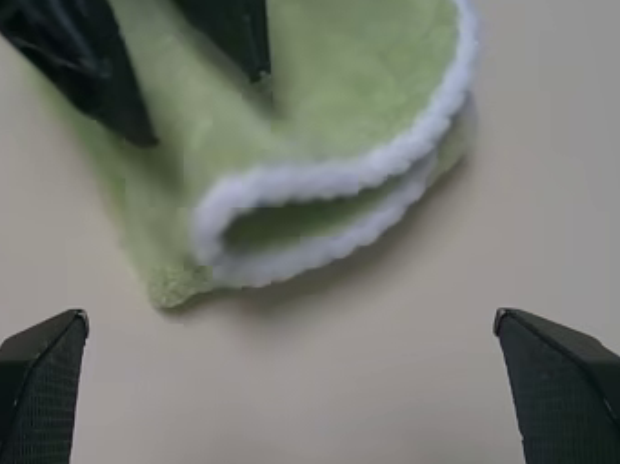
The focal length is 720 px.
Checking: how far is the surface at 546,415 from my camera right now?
About 10.8 centimetres.
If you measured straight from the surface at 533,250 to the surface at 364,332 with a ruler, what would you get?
The distance is about 6.9 centimetres.
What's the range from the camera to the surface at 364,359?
Roughly 25.8 centimetres.
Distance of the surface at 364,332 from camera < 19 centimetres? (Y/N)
N
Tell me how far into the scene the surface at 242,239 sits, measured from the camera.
Depth: 21.4 centimetres.
